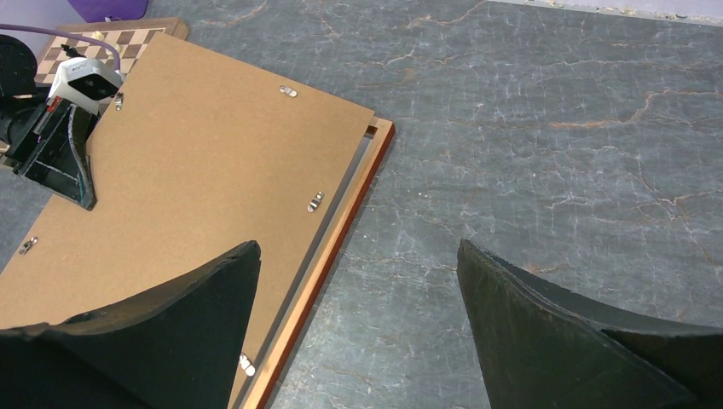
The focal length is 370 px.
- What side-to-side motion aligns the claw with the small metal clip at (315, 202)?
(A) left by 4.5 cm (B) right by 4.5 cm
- (A) left by 4.5 cm
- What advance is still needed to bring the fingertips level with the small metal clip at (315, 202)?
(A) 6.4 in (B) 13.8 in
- (A) 6.4 in
